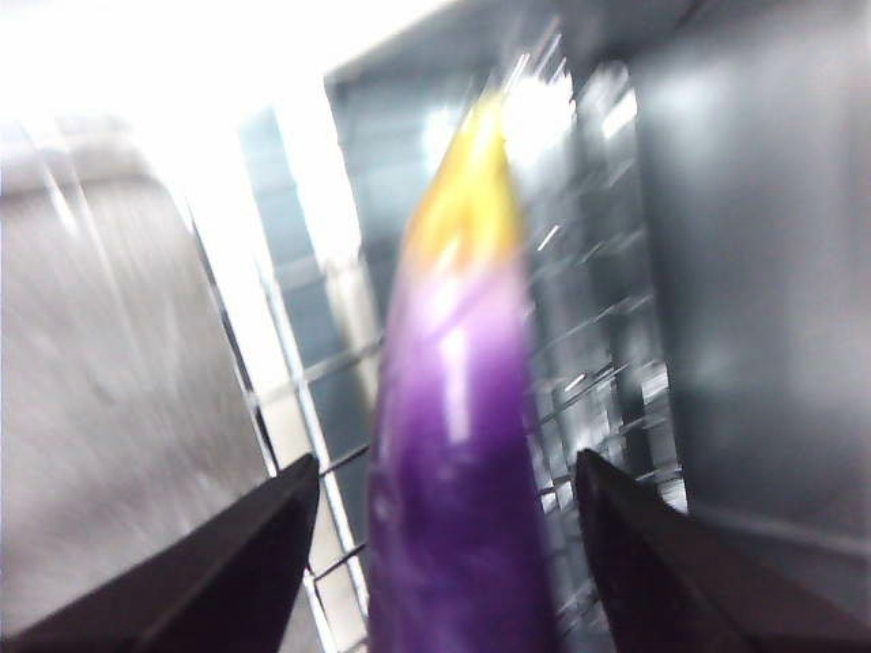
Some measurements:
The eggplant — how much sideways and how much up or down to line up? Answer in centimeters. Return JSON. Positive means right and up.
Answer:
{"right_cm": 0.1, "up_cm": -1.5}
